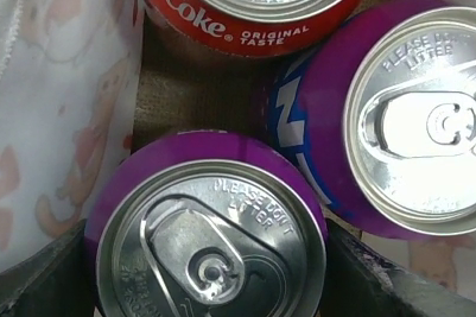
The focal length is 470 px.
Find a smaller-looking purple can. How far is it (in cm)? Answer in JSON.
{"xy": [205, 230], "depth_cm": 10.7}
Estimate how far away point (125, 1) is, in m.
0.145
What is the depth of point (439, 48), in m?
0.106
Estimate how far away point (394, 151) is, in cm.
10.8
